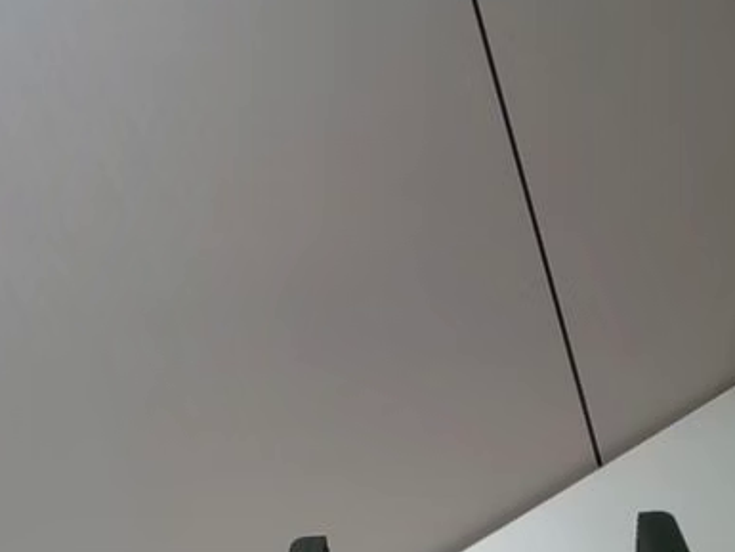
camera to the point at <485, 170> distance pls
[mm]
516 mm
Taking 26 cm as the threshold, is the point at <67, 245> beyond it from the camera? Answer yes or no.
yes
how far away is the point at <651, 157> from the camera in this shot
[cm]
56.4 cm
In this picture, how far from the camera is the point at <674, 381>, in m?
0.602 m
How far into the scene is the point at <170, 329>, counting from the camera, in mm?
458 mm
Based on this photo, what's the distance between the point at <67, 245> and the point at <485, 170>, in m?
0.264 m
